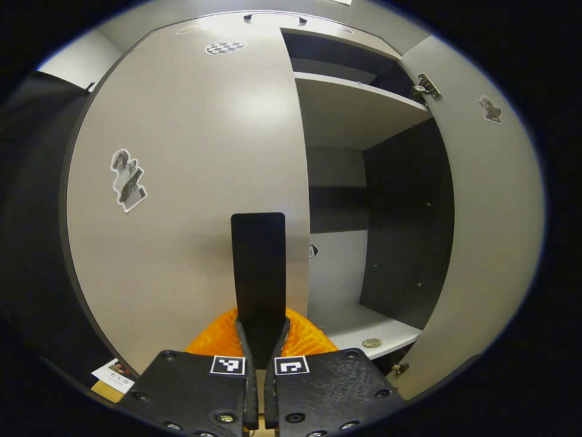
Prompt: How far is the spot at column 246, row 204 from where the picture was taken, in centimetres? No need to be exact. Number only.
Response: 14

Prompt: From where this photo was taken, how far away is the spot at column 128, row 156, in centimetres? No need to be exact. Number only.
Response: 12

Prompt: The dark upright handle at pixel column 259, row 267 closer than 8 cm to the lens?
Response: No.

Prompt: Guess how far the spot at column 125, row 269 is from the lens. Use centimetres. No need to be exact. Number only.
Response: 12

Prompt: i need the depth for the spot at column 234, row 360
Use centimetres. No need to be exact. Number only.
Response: 6

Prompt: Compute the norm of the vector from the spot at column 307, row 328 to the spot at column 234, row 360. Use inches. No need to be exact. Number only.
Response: 2

